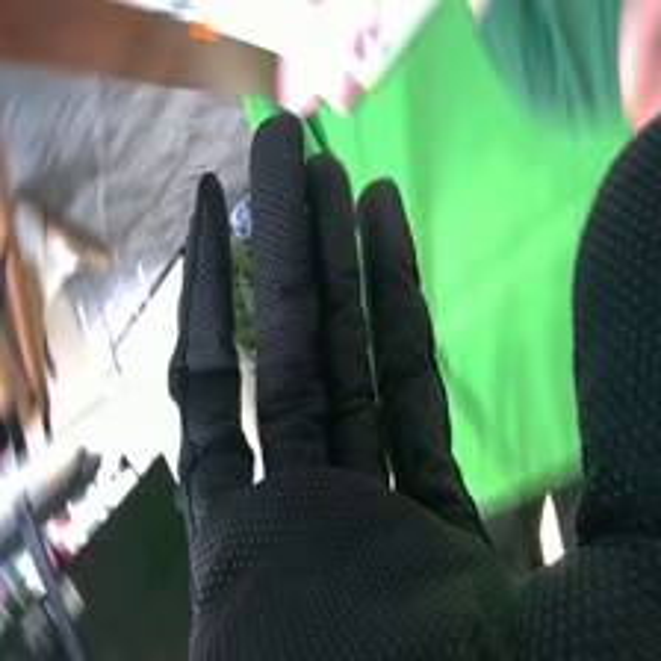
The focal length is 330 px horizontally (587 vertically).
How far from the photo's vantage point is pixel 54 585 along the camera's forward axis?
1.771ft
